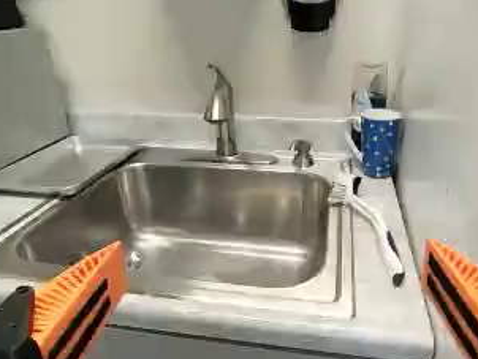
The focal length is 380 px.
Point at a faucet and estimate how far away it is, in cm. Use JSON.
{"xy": [219, 114], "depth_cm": 92.3}
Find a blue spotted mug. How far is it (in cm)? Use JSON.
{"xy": [377, 125], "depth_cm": 78.9}
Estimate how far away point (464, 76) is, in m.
0.406
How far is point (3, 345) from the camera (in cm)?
10.7
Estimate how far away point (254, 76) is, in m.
0.966
